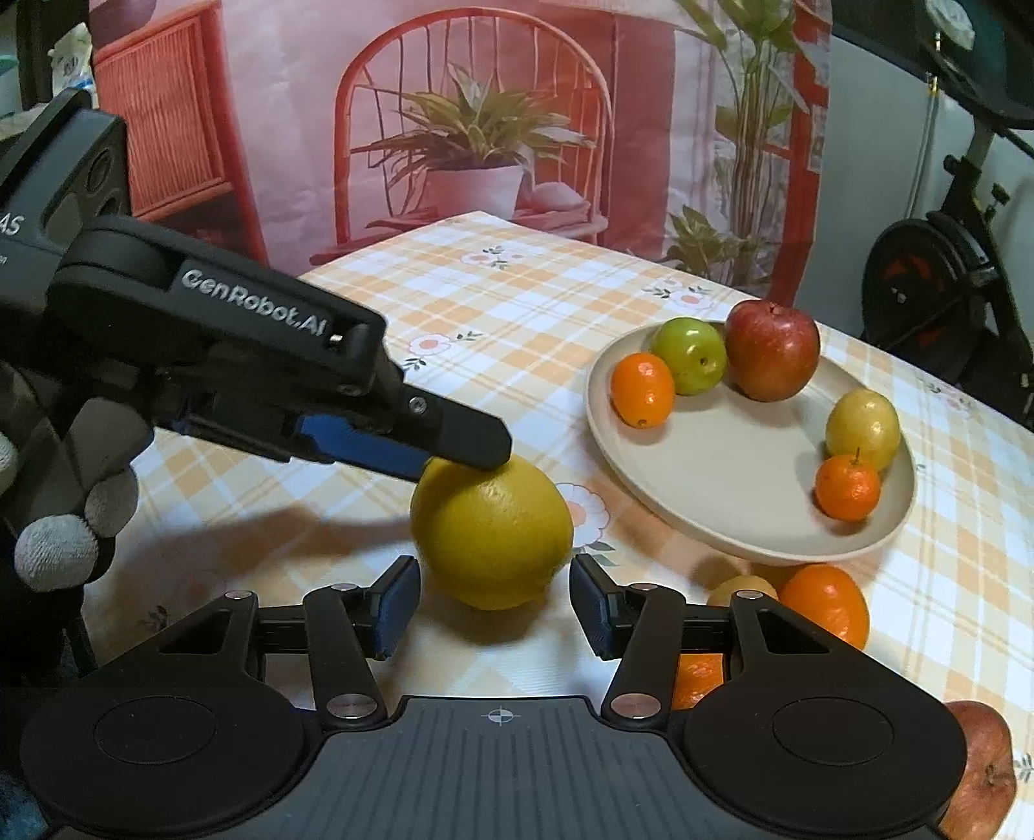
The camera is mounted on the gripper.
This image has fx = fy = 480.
> Judging by the image, how wide do you think the large lemon at (493, 537) is (cm)? Round it.
5 centimeters.
